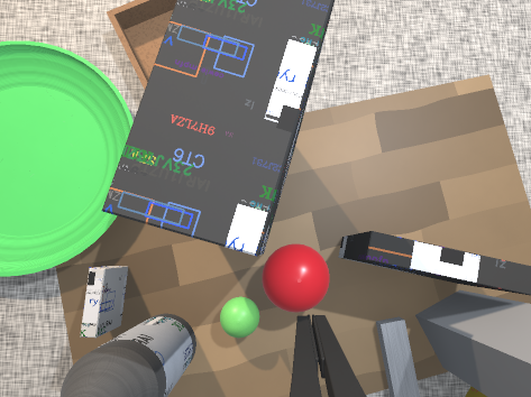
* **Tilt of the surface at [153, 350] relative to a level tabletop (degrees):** 90°
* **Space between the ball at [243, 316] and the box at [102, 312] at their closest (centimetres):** 10.5 centimetres
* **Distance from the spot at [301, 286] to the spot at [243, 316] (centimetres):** 6.7 centimetres
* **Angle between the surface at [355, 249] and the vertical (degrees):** 0°
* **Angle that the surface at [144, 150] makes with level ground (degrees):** 0°
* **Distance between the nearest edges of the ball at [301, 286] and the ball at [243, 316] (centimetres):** 1.7 centimetres
